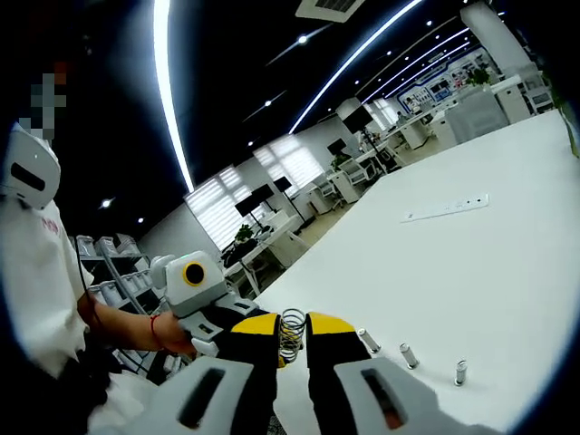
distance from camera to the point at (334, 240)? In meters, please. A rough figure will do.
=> ~0.79 meters.
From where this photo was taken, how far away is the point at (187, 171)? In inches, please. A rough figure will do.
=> ~122 inches.
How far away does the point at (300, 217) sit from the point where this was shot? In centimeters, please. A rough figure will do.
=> ~523 centimeters.
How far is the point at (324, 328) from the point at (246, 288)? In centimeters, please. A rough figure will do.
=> ~246 centimeters.
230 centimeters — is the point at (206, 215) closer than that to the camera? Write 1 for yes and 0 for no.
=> 0
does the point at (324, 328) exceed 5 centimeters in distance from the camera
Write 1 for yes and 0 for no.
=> 1
